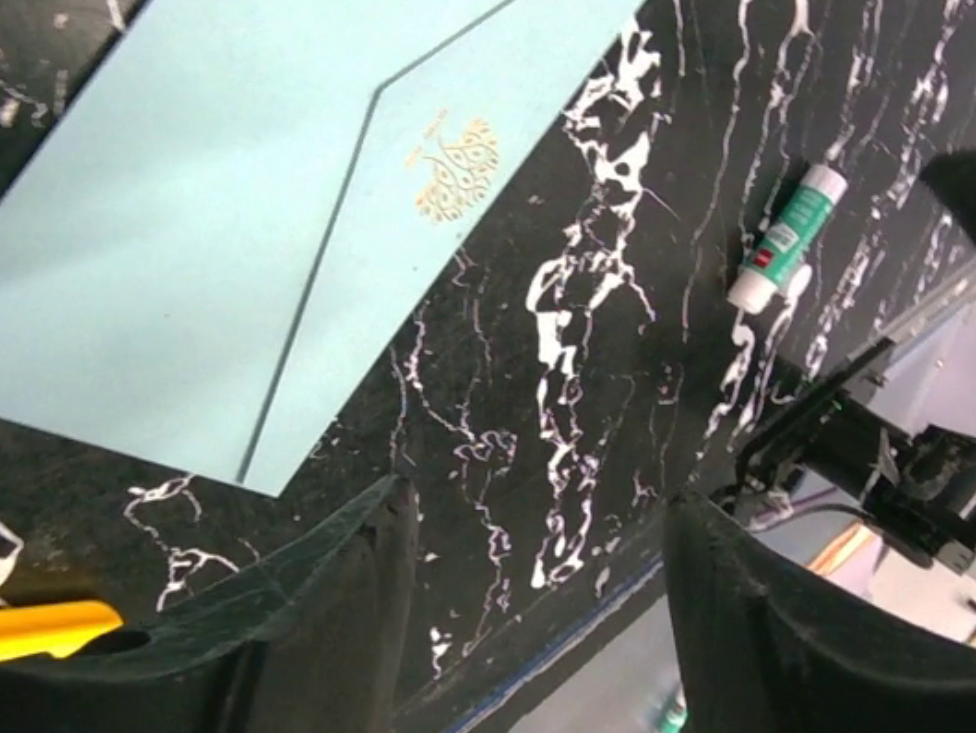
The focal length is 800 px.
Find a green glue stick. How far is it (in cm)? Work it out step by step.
Location: (766, 272)
Edge pixels: (741, 309), (833, 171)
Size in pixels = sqrt((833 - 741)**2 + (309 - 171)**2) = 166 px
Physical size ~ 7.8 cm
Distance = focal length * physical size / size in pixels = 800 * 7.8 / 166 = 37.6 cm
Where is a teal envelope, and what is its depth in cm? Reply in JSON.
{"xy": [331, 87], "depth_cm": 18.8}
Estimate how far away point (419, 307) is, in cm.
24.9
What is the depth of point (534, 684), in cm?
49.2
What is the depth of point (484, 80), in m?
0.22
